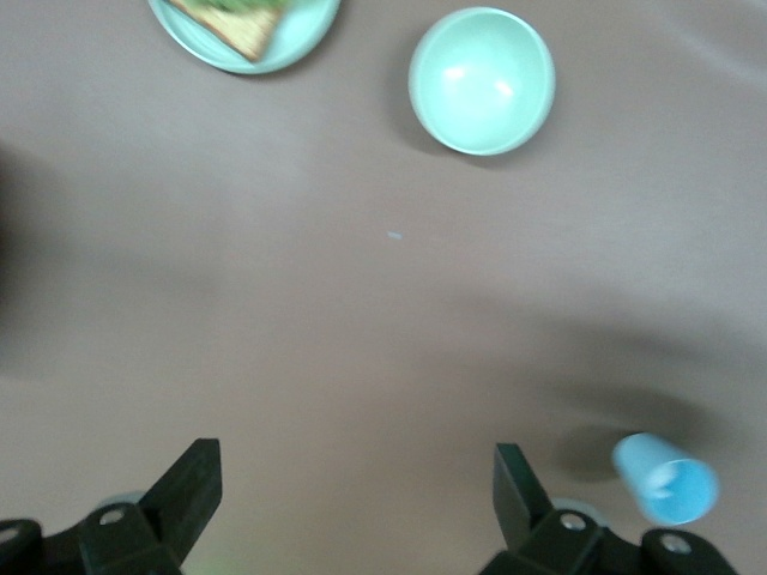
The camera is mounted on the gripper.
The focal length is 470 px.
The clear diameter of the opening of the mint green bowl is 13 centimetres.
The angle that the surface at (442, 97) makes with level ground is 19°.
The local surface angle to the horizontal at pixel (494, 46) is 33°.
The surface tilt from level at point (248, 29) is 2°.
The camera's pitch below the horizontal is 81°.
